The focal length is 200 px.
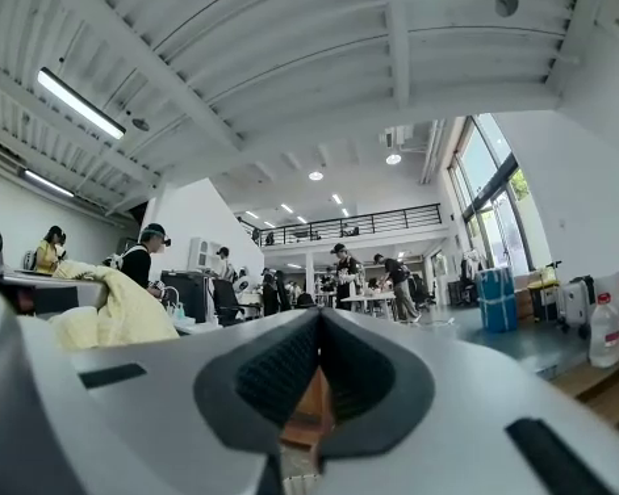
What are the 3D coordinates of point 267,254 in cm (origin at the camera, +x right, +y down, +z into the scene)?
(-158.0, 26.6, 748.2)

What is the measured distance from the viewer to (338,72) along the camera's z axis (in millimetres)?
1367

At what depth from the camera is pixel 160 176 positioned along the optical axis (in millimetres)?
2907

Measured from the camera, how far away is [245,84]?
146.5 cm

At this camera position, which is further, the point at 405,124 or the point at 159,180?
the point at 159,180

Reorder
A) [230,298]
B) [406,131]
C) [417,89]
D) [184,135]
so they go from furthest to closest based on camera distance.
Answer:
[406,131] → [230,298] → [184,135] → [417,89]

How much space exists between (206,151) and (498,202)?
5.97 meters

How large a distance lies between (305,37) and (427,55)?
3.637 ft

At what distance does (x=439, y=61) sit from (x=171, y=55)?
8.106 ft

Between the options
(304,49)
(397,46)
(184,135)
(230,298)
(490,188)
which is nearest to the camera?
(397,46)

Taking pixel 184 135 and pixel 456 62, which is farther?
pixel 184 135

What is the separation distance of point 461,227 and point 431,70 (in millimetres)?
5744

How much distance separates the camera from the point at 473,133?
141.39 inches

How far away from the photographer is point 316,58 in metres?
1.22

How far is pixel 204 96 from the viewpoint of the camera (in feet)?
5.11

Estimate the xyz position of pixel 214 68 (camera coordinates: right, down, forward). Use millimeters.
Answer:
(-857, -1492, 1206)

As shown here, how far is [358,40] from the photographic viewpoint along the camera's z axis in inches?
40.86

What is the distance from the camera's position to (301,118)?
1.93 metres

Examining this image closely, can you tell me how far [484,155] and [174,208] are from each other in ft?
22.01

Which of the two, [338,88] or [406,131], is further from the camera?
[406,131]

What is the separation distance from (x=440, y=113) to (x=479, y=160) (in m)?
3.87

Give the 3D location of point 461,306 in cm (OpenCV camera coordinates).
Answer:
(454.9, 196.6, 510.4)

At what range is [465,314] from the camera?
3.87 meters
